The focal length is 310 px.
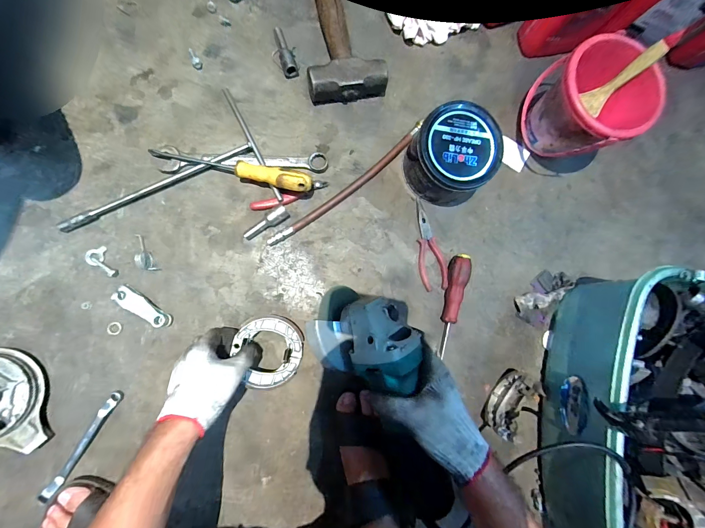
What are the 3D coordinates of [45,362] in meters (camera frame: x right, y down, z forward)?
(-0.435, 0.139, 0.435)

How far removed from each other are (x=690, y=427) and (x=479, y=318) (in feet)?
0.833

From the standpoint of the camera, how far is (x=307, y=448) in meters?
0.469

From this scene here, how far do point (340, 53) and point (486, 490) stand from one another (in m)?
0.606

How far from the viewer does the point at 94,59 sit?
472mm

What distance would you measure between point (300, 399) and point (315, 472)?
116 mm

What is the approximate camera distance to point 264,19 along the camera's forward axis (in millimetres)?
514

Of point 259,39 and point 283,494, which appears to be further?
point 259,39

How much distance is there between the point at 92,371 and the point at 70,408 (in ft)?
0.186

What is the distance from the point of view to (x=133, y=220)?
0.466m

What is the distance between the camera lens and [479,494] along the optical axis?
0.951ft

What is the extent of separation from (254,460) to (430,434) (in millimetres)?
302

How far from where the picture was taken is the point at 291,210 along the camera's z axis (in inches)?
19.36

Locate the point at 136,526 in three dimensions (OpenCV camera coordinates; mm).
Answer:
(-183, 223, 260)

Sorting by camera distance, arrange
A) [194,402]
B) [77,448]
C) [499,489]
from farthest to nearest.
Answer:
1. [77,448]
2. [194,402]
3. [499,489]

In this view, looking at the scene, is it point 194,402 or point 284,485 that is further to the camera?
point 284,485

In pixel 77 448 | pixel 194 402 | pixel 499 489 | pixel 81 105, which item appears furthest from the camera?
pixel 81 105

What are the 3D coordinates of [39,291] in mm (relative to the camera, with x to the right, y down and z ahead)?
(-455, 40, 446)

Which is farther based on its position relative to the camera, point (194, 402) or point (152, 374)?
point (152, 374)

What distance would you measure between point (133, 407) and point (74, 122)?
44.1cm

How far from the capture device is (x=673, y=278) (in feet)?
1.249

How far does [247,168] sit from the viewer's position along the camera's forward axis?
17.84 inches

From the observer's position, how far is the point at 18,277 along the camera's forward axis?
17.47 inches
